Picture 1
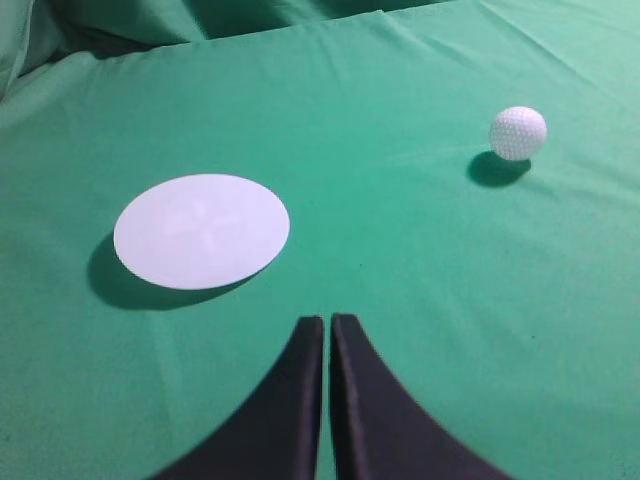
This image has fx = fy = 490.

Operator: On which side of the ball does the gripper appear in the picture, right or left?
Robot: left
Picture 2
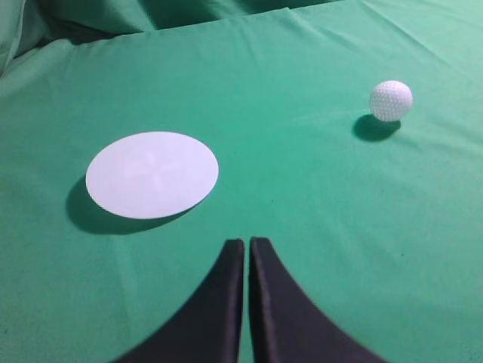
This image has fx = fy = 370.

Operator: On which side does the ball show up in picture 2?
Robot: right
